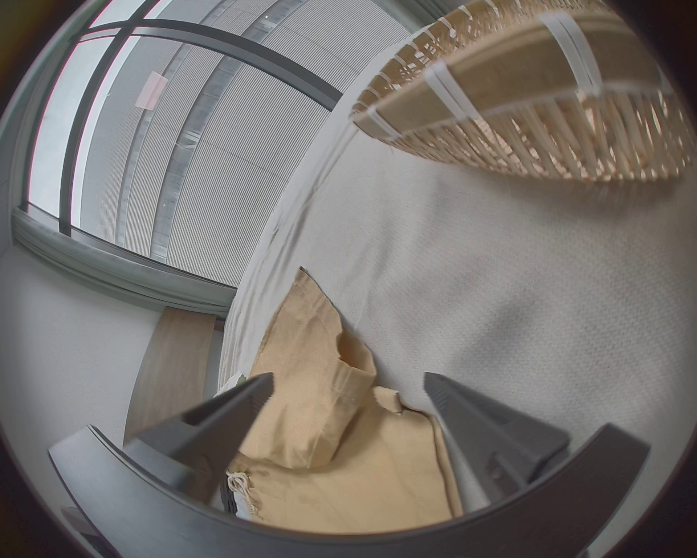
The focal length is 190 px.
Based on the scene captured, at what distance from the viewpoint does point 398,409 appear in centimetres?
8.9

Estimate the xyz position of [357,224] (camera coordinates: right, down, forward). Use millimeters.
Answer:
(11, -61, 205)

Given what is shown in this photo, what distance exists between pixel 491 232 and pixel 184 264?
60.12 inches

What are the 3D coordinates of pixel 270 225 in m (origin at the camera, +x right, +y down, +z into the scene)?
(-0.347, -0.242, 0.792)

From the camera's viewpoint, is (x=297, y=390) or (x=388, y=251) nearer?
(x=388, y=251)

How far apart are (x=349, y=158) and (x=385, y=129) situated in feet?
0.90

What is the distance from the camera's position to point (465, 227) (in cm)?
9.9

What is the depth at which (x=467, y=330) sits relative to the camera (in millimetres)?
84

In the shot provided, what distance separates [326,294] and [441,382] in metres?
0.16

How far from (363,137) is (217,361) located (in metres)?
1.37

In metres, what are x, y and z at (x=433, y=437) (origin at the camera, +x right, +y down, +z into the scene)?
(0.047, 0.086, 0.077)

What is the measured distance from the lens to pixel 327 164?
1.241 ft

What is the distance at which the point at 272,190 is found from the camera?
1025 mm

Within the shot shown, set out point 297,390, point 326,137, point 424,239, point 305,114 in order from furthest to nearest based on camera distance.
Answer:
1. point 305,114
2. point 326,137
3. point 297,390
4. point 424,239

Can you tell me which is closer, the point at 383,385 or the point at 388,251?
the point at 383,385

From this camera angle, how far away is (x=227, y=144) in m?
0.80

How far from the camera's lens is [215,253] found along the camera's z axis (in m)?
1.10

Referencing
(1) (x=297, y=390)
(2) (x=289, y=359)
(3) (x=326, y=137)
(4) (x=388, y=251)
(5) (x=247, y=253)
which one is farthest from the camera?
(5) (x=247, y=253)

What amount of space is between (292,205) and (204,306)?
1105 millimetres

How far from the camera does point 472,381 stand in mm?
75

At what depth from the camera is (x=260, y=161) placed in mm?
914

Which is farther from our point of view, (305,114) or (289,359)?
(305,114)

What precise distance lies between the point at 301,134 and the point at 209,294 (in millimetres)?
1175
